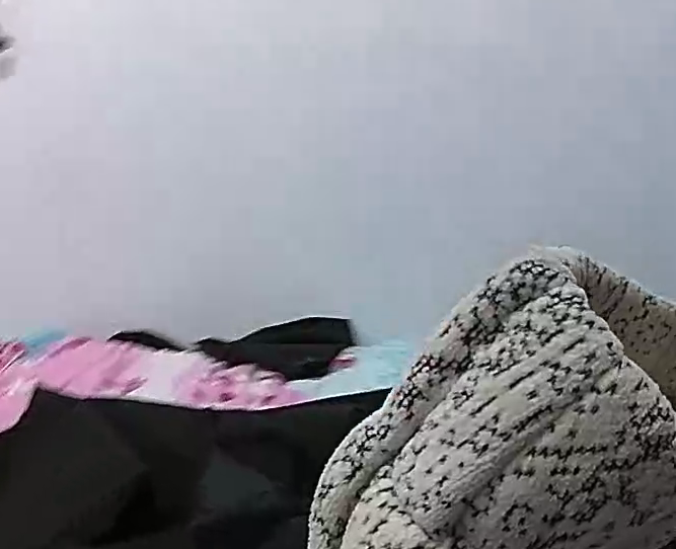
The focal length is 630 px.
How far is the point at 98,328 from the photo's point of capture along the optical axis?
4.263 ft

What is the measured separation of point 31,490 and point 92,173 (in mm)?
724

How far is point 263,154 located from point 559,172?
0.581 metres

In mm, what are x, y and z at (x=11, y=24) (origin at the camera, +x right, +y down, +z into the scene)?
(-721, -620, 1227)

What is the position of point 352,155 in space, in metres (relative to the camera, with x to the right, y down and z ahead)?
(0.026, -0.237, 1.235)

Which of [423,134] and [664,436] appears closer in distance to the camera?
[664,436]

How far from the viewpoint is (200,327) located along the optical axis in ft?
4.246

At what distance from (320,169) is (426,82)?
0.887 feet

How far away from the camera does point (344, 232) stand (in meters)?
1.259

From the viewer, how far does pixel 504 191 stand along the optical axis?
1.215 m

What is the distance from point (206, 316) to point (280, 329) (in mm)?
158

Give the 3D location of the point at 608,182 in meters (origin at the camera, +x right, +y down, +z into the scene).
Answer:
(0.532, -0.209, 1.185)

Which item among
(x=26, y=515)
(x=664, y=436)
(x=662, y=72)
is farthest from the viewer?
(x=662, y=72)

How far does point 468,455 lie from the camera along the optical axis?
0.296ft

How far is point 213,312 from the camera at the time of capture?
50.80 inches

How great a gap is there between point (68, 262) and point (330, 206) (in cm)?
57.4

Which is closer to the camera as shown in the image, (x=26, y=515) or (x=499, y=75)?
(x=26, y=515)

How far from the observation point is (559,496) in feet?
0.277

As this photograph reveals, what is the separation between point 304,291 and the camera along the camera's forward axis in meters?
1.278

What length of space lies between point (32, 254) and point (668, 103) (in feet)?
4.489

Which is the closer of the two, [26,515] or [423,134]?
[26,515]

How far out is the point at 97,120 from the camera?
1257mm

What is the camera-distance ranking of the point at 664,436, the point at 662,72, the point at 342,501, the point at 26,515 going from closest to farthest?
the point at 664,436
the point at 342,501
the point at 26,515
the point at 662,72
